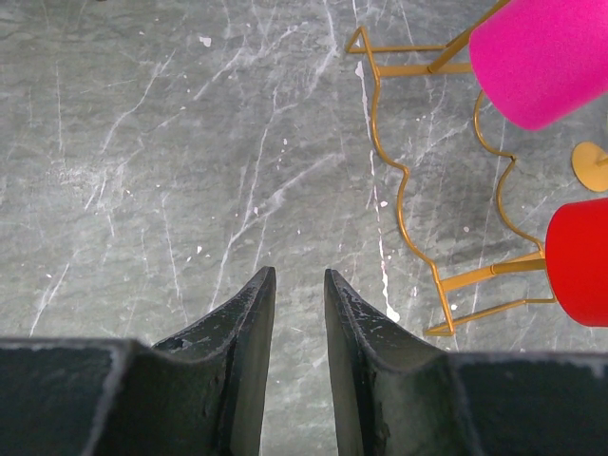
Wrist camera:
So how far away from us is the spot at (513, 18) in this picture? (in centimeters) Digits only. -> 21.6
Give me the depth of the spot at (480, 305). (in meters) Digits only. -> 0.429
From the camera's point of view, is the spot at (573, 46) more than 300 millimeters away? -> No.
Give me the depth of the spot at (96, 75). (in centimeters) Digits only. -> 35.1
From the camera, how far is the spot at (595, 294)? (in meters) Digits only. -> 0.213
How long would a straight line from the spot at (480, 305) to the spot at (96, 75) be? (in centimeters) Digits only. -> 47.3
